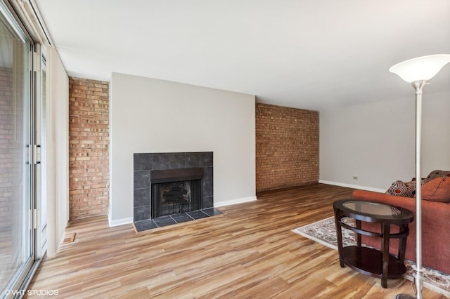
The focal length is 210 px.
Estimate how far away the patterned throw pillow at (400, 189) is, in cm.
236.3
